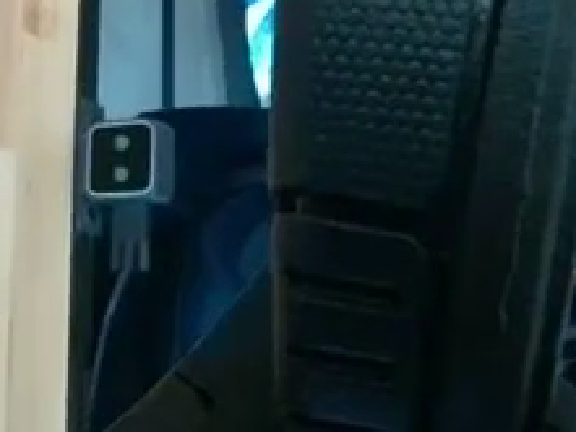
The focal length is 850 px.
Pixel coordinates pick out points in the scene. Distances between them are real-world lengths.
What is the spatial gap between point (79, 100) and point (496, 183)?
0.48m

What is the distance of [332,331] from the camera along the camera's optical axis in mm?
64

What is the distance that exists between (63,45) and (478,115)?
0.47 meters

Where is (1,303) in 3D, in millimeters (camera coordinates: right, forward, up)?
(-149, 439, -45)

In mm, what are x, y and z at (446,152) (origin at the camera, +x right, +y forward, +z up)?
(11, 58, 4)

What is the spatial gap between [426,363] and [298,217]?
0.047ft

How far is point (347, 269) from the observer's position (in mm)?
62

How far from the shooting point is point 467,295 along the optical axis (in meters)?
0.06

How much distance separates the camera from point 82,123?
50.8 cm

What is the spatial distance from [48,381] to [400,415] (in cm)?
44.1

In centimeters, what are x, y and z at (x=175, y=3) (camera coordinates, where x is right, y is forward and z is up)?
(-33.1, 245.5, 62.8)

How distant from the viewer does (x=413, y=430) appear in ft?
0.21

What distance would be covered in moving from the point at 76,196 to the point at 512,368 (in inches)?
18.17

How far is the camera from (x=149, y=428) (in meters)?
0.07

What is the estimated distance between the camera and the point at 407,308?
62 millimetres

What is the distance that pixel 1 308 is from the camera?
17.30 inches

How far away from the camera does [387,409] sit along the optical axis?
0.06 meters
